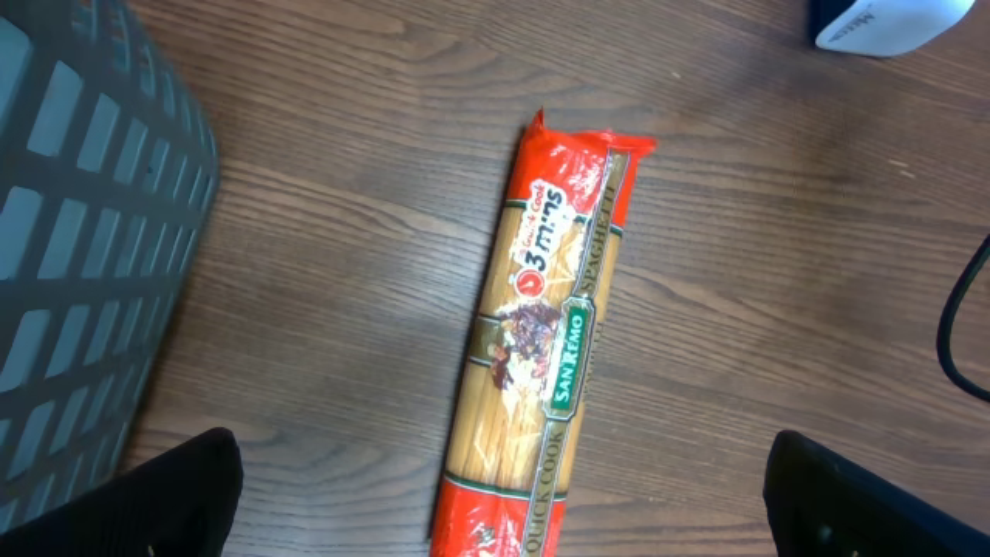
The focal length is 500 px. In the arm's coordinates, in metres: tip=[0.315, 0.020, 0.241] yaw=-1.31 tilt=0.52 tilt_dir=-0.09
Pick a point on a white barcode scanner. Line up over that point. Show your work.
White barcode scanner: at (871, 28)
Where the gripper would land: (425, 340)
Gap right in the picture: about 0.322 m
Gap up in the picture: about 0.231 m
Picture right, in the arm's axes = (cos(yaw), sin(yaw)) = (cos(-1.31), sin(-1.31)) = (0.258, -0.966)
Picture up, in the arm's axes = (-sin(yaw), cos(yaw)) = (0.966, 0.258)
Move = gap right * picture right + gap up * picture up = 0.322 * (0.258, -0.966) + 0.231 * (0.966, 0.258) = (0.306, -0.251) m
Target = tip + move = (0.315, 0.020) + (0.306, -0.251) = (0.621, -0.231) m
Length of the move = sqrt(0.306^2 + (-0.251)^2) = 0.396 m
Lined up to begin with (within 0.02 m)? 0.396 >= 0.02, so no
